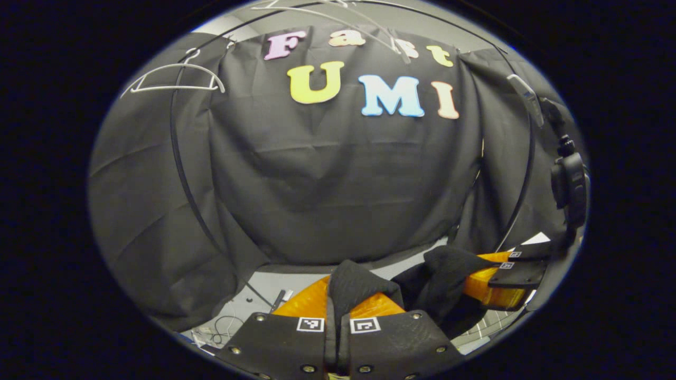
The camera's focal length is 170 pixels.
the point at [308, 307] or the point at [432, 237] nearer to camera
The point at [308, 307] is closer.
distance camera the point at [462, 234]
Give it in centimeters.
71.4 centimetres.
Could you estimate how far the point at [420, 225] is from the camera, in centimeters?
Maybe 78.0 centimetres.
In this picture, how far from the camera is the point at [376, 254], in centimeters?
Roughly 85.7 centimetres.
